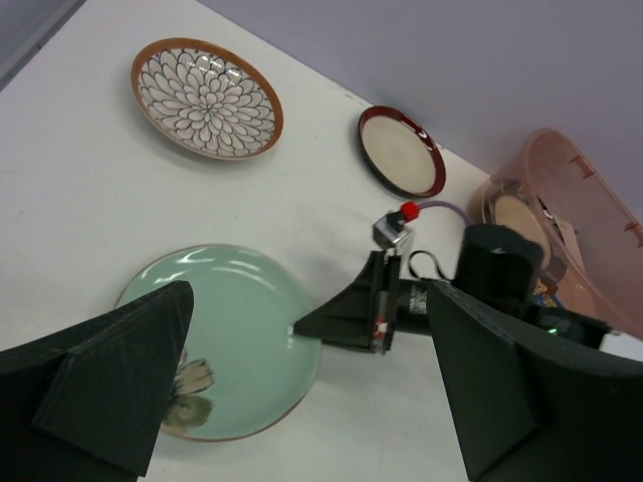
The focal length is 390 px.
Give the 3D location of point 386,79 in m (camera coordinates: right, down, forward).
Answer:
(0.114, -0.305, 0.718)

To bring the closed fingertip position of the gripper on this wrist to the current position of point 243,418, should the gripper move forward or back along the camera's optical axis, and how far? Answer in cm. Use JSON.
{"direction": "forward", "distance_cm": 21.5}

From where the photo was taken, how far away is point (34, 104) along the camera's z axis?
42.7 cm

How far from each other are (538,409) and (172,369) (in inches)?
4.26

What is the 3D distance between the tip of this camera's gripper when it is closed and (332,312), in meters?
0.26

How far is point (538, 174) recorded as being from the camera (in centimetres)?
81.7

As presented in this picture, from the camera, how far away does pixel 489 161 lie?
2.777ft

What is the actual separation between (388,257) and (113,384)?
332 millimetres

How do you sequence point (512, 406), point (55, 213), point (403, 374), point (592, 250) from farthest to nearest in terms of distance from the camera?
point (592, 250)
point (403, 374)
point (55, 213)
point (512, 406)

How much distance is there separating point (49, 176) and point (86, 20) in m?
0.25

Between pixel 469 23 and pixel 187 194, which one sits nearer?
pixel 187 194

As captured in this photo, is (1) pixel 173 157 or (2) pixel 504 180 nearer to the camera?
(1) pixel 173 157

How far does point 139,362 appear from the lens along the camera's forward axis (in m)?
0.11

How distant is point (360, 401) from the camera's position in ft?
1.53

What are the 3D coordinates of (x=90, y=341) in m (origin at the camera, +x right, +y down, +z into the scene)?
(-0.052, 0.022, 0.087)

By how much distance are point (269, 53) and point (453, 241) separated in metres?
0.46

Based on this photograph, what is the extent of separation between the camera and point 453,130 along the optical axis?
2.595ft

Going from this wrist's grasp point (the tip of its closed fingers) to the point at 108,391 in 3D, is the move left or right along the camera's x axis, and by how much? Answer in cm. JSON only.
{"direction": "left", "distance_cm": 4.5}

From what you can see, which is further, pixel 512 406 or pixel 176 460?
pixel 176 460

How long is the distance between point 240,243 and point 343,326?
171 millimetres

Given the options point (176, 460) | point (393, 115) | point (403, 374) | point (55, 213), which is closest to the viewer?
point (176, 460)

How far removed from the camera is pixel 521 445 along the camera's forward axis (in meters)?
0.08

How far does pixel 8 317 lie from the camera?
33.5cm

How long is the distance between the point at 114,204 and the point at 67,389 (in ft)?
1.30

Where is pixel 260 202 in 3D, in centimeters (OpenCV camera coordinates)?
(-8.4, -5.8, 52.2)

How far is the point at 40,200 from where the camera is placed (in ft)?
1.27

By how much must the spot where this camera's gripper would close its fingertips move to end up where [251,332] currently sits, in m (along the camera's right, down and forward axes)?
(-0.072, 0.077, 0.274)
